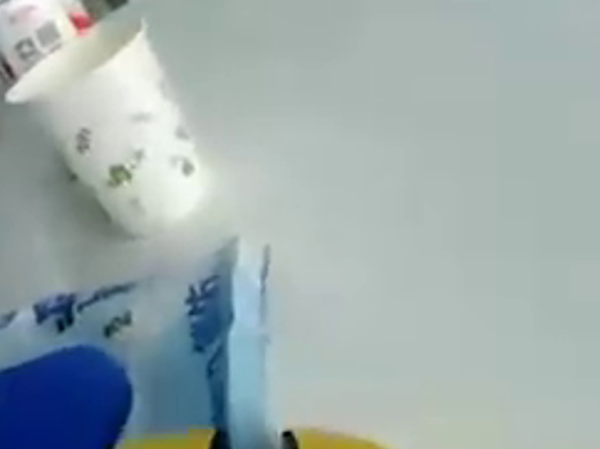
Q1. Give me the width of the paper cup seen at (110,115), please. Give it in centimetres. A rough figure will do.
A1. About 5 cm.

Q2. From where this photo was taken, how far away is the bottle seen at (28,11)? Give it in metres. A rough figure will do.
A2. About 0.23 m.

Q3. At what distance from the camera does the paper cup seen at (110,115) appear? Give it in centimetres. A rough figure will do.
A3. About 19 cm.

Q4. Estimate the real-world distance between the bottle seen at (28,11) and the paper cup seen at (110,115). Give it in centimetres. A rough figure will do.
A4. About 10 cm.

